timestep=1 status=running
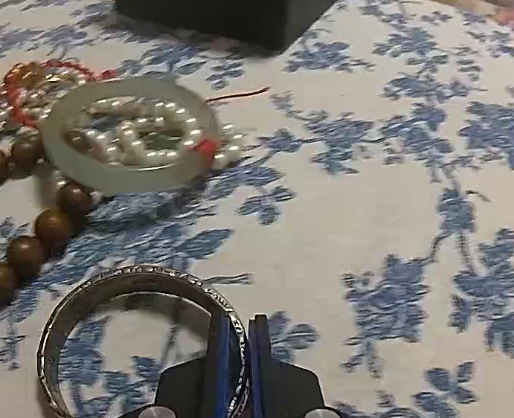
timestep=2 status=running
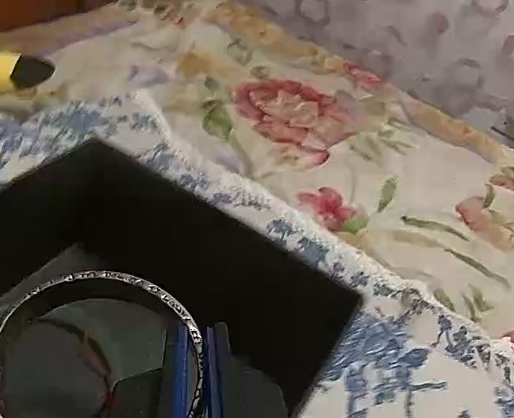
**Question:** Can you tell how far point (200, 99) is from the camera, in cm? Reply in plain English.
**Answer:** The camera is 92.5 cm from point (200, 99).

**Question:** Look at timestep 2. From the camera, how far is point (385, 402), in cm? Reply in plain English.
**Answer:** Depth: 20.0 cm.

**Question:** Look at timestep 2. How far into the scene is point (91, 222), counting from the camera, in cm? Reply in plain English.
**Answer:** Depth: 21.2 cm.

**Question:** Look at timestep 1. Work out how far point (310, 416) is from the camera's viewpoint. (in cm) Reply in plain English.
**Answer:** Maybe 7.9 cm.

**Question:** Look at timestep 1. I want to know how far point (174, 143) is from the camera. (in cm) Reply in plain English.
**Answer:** It's 18.6 cm away.

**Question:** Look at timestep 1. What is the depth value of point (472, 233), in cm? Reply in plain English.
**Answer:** 16.9 cm or so.

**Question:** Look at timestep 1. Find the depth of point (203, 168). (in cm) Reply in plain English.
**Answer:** It's roughly 16.8 cm from the lens.

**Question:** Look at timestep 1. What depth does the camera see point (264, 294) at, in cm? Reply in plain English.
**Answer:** 14.6 cm.

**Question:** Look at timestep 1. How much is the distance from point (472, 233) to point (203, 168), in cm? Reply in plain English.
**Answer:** Best guess: 10.8 cm.

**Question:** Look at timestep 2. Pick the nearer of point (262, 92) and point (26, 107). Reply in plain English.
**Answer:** Closer: point (26, 107)

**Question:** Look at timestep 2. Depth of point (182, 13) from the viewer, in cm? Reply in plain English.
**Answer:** About 114.3 cm.

